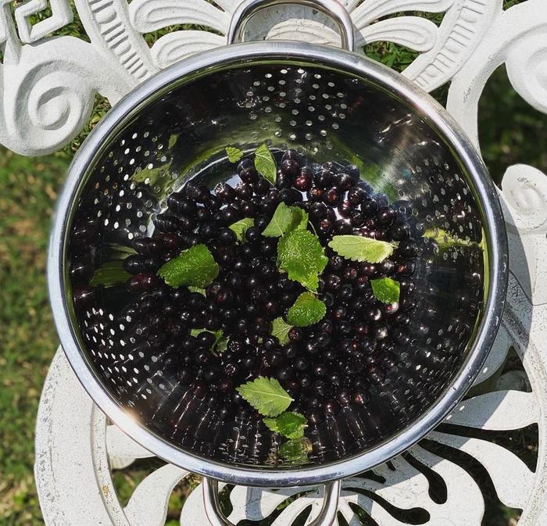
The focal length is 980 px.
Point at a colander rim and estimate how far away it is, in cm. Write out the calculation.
Position in the image: (345, 66)
Opposite edges: (85, 384), (470, 141)
Apparent size = √((470 - 85)² + (384 - 141)²) = 455 px
True size ≈ 23.6 cm
Depth = focal length · true size / apparent size = 980 · 23.6 / 455 = 50.8 cm
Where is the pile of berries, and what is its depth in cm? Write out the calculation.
Position in the image: (270, 293)
Opposite edges: (134, 293), (413, 284)
Apparent size = √((413 - 134)² + (293 - 284)²) = 279 px
True size ≈ 16.1 cm
Depth = focal length · true size / apparent size = 980 · 16.1 / 279 = 56.6 cm
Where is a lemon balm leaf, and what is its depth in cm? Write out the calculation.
Position in the image: (361, 248)
Opposite edges: (328, 244), (392, 252)
Apparent size = √((392 - 328)² + (252 - 244)²) = 64 px
True size ≈ 3.7 cm
Depth = focal length · true size / apparent size = 980 · 3.7 / 64 = 56.7 cm
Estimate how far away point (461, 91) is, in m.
0.576
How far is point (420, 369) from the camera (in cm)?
56.1
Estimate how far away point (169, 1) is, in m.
0.564
